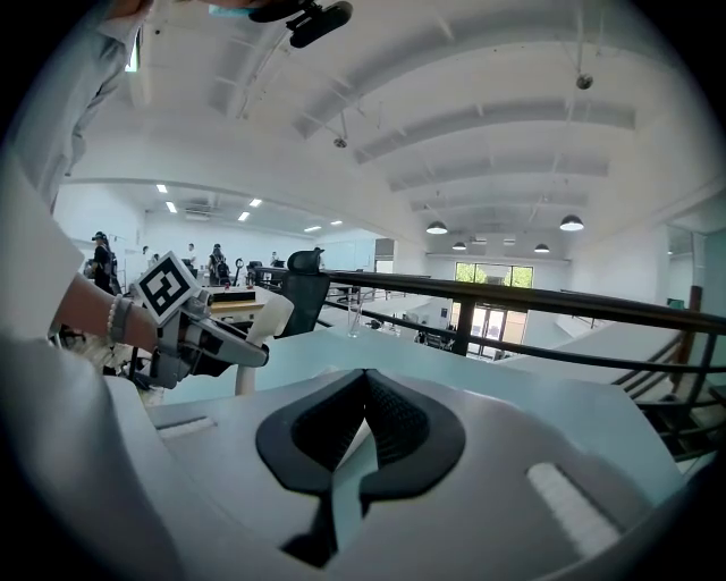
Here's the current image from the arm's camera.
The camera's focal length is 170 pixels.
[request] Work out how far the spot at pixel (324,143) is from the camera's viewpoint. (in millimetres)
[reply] around 2872mm
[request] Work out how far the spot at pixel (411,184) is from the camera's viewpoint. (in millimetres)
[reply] around 4510mm
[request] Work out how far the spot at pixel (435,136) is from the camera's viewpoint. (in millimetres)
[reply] around 2460mm
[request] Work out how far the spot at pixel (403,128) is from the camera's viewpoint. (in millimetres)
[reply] around 2576mm
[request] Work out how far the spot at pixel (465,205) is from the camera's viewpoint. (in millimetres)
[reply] around 4665mm
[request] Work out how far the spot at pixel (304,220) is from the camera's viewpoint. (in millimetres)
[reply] around 5251mm
